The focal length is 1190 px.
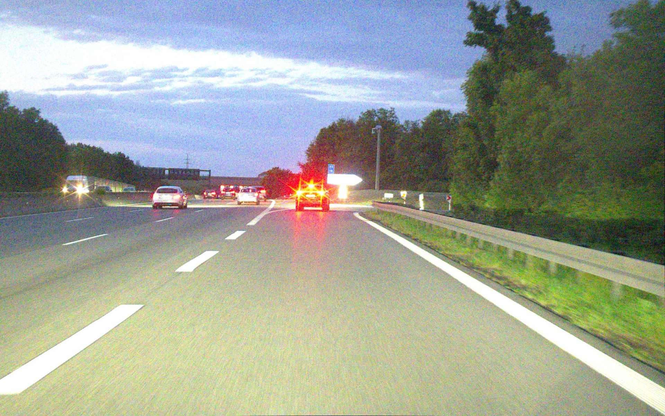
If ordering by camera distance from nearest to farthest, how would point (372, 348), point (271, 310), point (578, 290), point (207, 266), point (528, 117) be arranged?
point (372, 348) < point (271, 310) < point (578, 290) < point (207, 266) < point (528, 117)

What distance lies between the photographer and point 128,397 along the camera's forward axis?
8491 mm

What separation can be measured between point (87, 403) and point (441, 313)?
6.44m

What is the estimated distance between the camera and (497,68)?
43.9 meters

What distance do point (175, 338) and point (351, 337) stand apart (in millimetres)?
1754

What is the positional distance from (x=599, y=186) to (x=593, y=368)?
1949 cm

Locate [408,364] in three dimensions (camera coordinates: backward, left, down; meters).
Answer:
(-9.98, -0.66, 1.34)

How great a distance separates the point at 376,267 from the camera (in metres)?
21.7

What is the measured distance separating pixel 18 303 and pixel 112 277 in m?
4.01

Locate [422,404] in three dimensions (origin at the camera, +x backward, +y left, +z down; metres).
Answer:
(-8.15, -0.63, 1.37)

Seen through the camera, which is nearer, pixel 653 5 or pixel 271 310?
pixel 271 310

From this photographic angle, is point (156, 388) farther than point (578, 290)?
No

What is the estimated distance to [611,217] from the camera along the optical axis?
976 inches

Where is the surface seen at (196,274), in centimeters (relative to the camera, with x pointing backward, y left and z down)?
(-1981, 223, 116)

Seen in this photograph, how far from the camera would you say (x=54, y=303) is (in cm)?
1501

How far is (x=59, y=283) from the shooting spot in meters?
17.8

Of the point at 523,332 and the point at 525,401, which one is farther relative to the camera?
the point at 523,332

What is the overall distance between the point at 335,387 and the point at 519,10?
3532cm

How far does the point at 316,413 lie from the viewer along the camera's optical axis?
7941 millimetres

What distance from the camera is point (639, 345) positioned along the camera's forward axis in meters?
11.5

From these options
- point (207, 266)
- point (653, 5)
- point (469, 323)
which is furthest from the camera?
point (653, 5)

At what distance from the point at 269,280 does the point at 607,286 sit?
5514mm

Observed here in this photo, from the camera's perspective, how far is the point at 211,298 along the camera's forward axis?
15620 millimetres
